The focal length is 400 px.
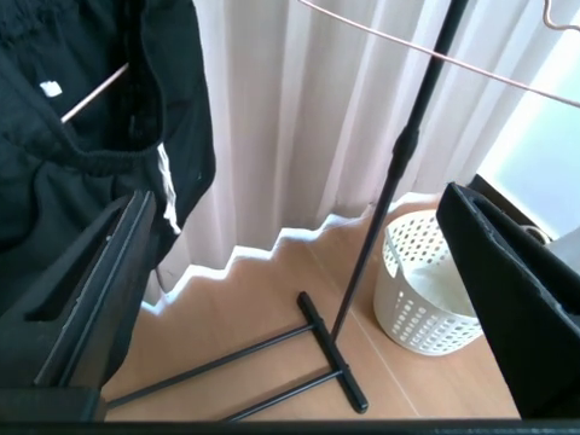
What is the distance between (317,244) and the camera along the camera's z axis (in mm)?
1538

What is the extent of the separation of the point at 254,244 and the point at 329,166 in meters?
0.39

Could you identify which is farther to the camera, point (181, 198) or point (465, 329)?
point (465, 329)

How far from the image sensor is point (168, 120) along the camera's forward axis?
1.665 ft

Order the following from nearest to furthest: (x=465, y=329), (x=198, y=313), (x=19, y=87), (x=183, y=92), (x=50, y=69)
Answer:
(x=19, y=87) < (x=50, y=69) < (x=183, y=92) < (x=465, y=329) < (x=198, y=313)

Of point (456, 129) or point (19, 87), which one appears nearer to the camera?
point (19, 87)

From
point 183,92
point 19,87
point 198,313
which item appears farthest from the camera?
point 198,313

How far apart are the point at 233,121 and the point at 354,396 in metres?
0.84

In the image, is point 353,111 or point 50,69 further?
point 353,111

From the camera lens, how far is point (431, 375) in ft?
4.07

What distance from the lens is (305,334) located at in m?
1.29

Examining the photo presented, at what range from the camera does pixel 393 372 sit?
123.2 centimetres

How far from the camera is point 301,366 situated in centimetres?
121.4

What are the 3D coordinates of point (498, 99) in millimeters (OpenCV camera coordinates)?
(733, -418, 1435)

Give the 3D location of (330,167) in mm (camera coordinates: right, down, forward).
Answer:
(124, -160, 1255)

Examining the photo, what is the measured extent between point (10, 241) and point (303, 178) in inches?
41.04

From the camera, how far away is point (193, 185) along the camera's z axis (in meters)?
0.66

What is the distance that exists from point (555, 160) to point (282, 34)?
1.16 m

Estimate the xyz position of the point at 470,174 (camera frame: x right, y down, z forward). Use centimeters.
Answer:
(78.0, -18.8, 176.2)

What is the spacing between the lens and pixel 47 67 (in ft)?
1.15

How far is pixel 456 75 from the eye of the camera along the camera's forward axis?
48.46 inches

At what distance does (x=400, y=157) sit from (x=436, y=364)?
867 millimetres

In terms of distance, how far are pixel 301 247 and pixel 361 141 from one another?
0.47 meters
